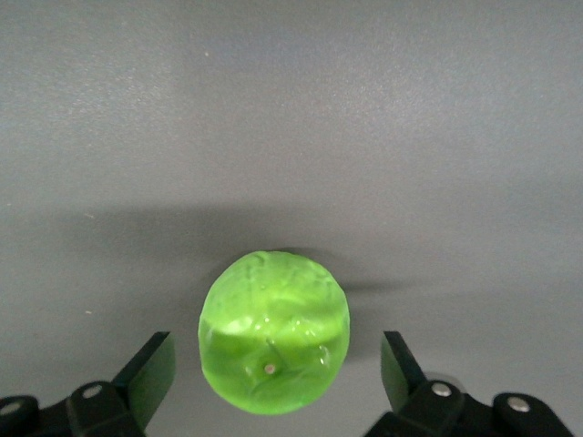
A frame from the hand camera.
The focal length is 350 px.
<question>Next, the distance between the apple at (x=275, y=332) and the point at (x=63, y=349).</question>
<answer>16.2 centimeters</answer>
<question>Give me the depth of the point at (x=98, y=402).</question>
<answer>10.0 centimeters</answer>
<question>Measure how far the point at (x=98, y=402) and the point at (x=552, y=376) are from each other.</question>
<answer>25.6 centimeters</answer>
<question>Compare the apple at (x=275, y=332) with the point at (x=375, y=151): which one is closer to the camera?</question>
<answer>the apple at (x=275, y=332)</answer>
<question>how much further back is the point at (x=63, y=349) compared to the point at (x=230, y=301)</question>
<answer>6.8 centimeters</answer>
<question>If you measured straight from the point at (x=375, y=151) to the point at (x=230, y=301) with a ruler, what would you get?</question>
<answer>11.1 centimeters</answer>
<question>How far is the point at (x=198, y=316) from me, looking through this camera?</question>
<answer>21.4 centimeters</answer>
